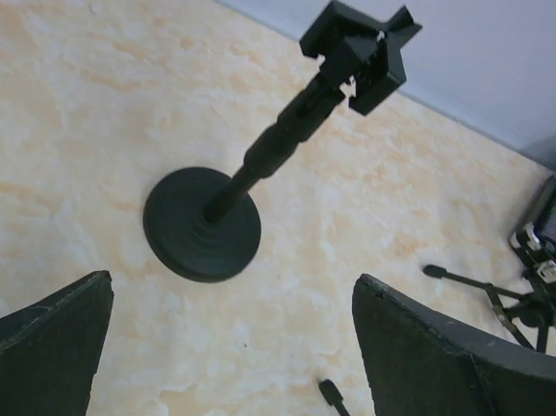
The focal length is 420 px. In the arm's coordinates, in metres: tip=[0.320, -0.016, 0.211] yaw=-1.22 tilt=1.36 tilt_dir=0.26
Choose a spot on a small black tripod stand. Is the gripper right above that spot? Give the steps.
Small black tripod stand: at (540, 306)
Where the gripper would land: (122, 366)
Error right in the picture ~ 0.420 m
Error up in the picture ~ 0.077 m
Picture right, in the arm's axes = (cos(yaw), sin(yaw)) = (cos(-1.22), sin(-1.22)) = (0.344, -0.939)
Picture up, in the arm's axes = (-sin(yaw), cos(yaw)) = (0.939, 0.344)
Move = error right * picture right + error up * picture up = 0.420 * (0.344, -0.939) + 0.077 * (0.939, 0.344) = (0.217, -0.368) m
New position = tip + move = (0.320, -0.016) + (0.217, -0.368) = (0.537, -0.384) m
Distance to move = sqrt(0.217**2 + (-0.368)**2) = 0.427 m
Lined up (within 0.02 m)? 0.427 >= 0.02, so no
